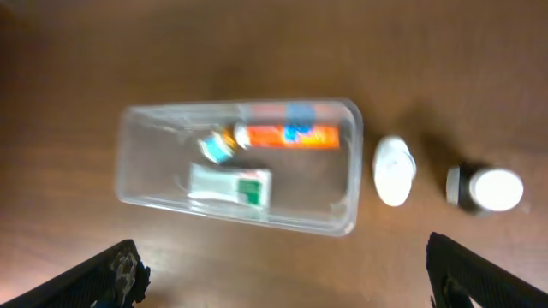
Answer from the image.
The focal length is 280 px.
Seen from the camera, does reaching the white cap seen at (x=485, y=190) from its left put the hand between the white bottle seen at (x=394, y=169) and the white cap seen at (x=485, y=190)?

yes

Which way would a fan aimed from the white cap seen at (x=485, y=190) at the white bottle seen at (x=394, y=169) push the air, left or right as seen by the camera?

left

